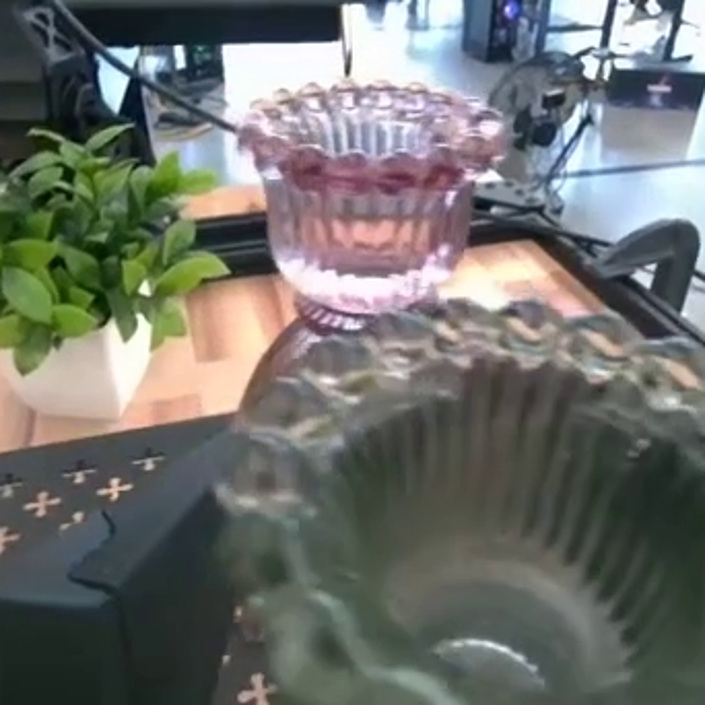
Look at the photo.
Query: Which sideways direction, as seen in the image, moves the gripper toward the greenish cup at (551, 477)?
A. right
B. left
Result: A
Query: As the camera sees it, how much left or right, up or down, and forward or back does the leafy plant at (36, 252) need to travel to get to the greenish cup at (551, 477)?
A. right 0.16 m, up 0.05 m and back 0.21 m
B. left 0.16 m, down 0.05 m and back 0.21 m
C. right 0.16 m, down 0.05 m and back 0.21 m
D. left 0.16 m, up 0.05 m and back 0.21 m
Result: C
